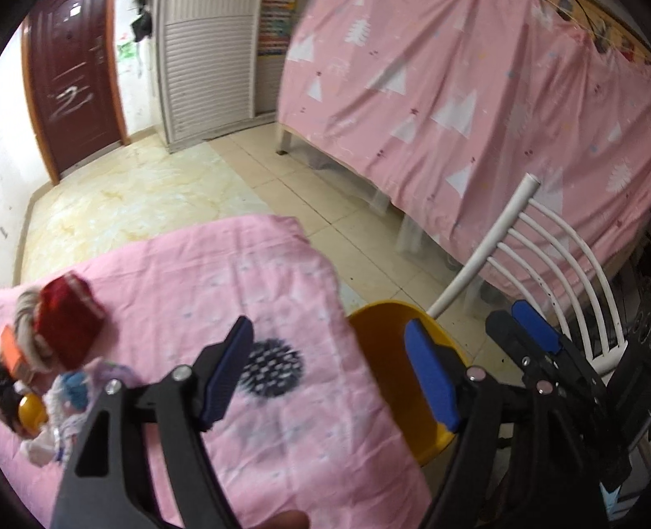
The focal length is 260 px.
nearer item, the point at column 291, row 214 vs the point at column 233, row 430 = The point at column 233, row 430.
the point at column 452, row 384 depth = 7 centimetres.
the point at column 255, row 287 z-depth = 23 centimetres.
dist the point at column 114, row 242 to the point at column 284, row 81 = 140 centimetres.
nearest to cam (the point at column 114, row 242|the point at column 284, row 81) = The point at column 114, row 242.
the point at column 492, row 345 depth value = 104 centimetres.
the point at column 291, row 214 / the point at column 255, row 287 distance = 120 centimetres.
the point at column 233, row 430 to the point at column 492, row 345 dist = 129 centimetres.
